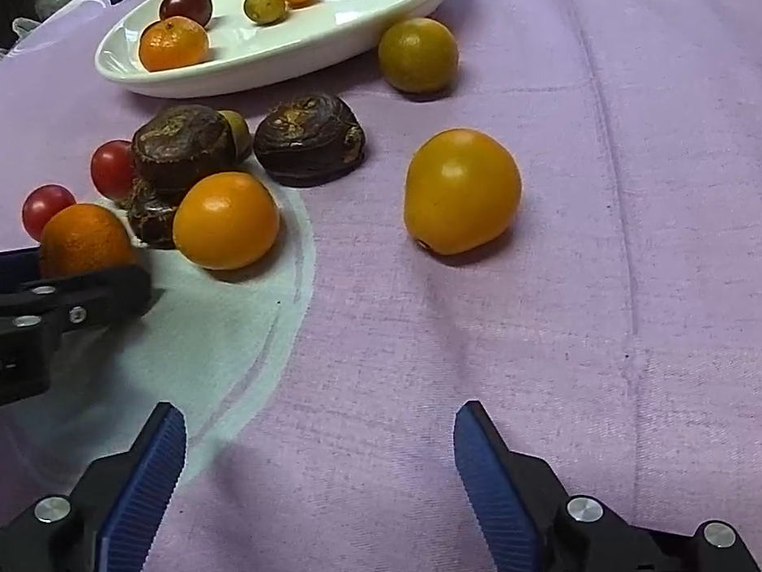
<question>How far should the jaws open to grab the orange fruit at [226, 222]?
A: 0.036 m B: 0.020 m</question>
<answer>A</answer>
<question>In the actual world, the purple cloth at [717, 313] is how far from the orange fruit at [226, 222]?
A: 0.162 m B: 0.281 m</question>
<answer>A</answer>
